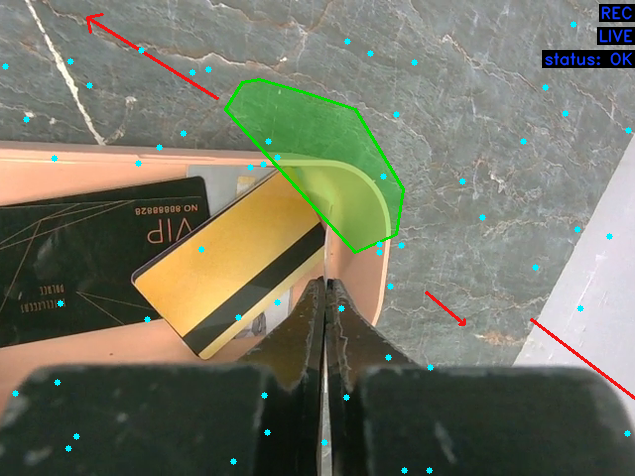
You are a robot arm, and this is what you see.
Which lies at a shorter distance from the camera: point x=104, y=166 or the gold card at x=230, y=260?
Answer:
point x=104, y=166
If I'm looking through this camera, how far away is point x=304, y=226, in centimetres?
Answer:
21
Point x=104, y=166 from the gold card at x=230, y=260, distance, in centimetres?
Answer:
6
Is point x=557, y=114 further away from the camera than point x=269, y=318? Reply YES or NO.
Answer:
YES
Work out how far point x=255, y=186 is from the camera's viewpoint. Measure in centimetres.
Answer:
20
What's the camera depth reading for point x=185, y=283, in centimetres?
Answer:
19
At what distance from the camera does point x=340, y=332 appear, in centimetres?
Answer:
9
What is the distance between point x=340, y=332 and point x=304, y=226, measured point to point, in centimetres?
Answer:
12
